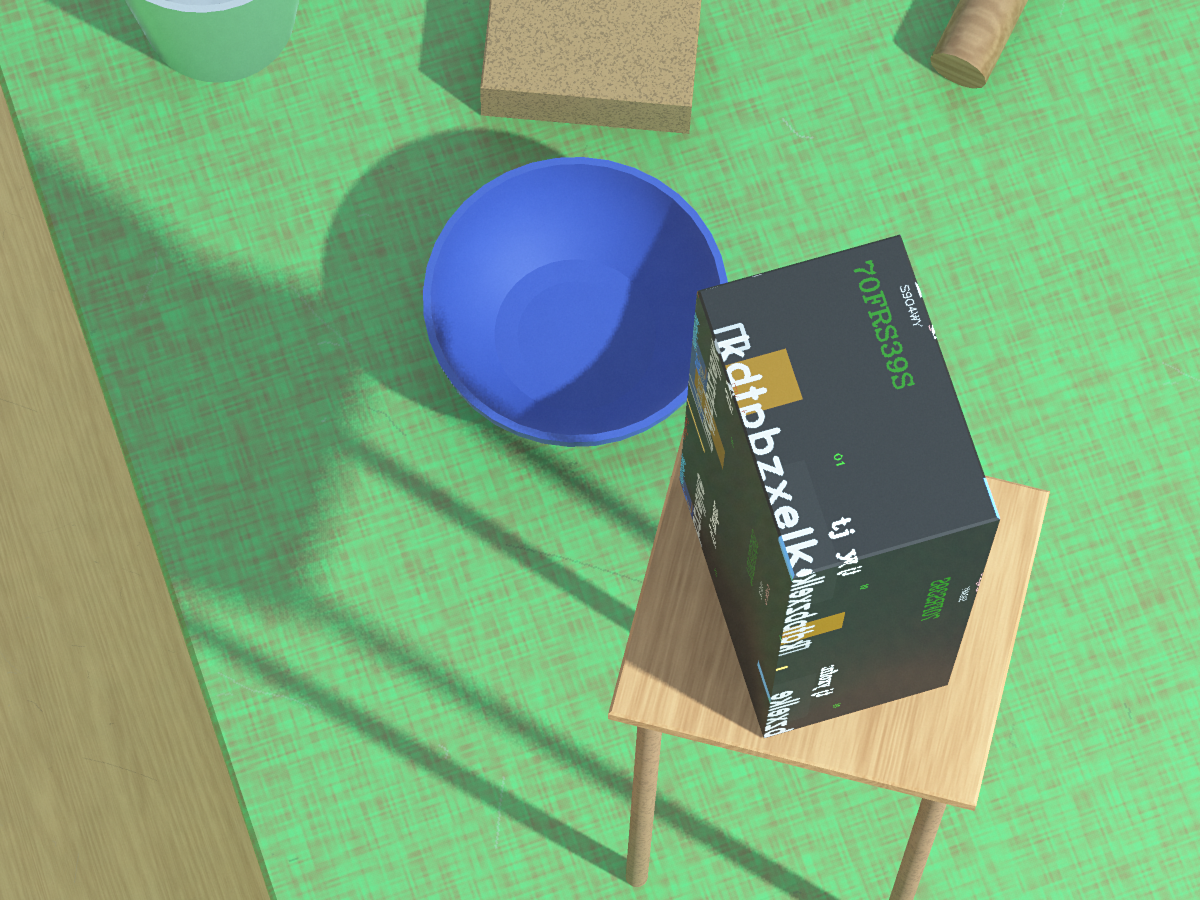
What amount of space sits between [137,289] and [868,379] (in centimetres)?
54.0

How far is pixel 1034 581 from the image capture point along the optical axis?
1.71 metres

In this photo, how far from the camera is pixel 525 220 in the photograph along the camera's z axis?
1732 millimetres

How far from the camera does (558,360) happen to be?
1729 millimetres

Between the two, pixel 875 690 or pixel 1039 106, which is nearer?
pixel 875 690

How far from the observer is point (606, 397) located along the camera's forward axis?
1.72 m

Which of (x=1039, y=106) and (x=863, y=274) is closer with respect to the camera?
(x=863, y=274)

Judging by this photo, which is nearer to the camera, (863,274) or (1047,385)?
(863,274)

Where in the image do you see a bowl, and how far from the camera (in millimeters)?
(570,300), 1737 millimeters

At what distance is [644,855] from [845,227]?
28.9 centimetres

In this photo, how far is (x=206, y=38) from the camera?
5.612 feet

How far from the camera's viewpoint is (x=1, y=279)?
2402 mm

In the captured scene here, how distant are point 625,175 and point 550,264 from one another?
5.3cm

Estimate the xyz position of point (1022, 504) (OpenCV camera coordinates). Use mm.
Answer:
(141, 18, 1444)

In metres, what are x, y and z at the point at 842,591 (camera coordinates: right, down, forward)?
(0.072, 0.042, 1.281)

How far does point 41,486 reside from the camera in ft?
7.75

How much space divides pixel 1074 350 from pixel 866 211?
0.333 ft

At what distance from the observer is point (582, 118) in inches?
69.31
